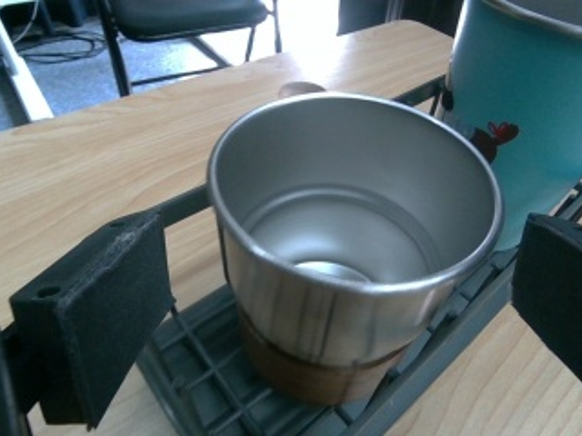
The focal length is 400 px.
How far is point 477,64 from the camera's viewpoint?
140 millimetres

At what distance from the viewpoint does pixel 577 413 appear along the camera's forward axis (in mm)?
188

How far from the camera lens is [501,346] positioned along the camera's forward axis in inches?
8.28

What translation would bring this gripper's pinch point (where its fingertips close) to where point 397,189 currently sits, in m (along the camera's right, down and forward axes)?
(0.030, -0.018, 0.047)

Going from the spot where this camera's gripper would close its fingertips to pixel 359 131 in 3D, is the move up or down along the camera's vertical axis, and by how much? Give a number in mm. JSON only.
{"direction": "up", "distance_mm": 40}

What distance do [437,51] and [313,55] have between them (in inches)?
5.89

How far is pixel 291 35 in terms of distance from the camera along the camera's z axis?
1814 millimetres

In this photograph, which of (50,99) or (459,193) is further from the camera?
(50,99)

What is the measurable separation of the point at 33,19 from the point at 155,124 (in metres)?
1.716

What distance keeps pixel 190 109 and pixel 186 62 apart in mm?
1377

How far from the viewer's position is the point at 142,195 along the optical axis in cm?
27.7

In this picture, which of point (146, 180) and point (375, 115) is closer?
point (375, 115)

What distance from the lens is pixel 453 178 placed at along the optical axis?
137mm

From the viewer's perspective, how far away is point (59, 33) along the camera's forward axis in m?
1.702

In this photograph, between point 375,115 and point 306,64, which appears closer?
point 375,115

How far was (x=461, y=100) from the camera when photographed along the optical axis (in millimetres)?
153

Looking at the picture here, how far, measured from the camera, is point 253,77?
0.396 m

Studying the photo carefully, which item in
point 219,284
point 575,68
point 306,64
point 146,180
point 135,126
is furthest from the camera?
point 306,64

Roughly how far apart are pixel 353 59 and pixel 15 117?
133.2 centimetres

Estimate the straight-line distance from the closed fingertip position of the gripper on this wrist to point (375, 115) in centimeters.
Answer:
6.1

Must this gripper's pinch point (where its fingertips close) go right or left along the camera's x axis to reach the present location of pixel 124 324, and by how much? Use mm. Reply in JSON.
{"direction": "left", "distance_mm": 46}

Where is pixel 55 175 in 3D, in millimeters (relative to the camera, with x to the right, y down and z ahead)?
(-169, -31, 287)

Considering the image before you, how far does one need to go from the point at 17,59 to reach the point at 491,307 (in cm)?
173.4

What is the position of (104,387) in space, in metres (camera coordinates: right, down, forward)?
(-0.033, 0.030, 0.071)

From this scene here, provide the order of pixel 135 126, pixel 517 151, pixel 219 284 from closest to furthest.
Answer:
pixel 517 151 → pixel 219 284 → pixel 135 126

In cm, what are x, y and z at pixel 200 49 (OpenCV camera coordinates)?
(-37.9, -71.2, 166.9)

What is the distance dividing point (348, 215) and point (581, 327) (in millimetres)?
105
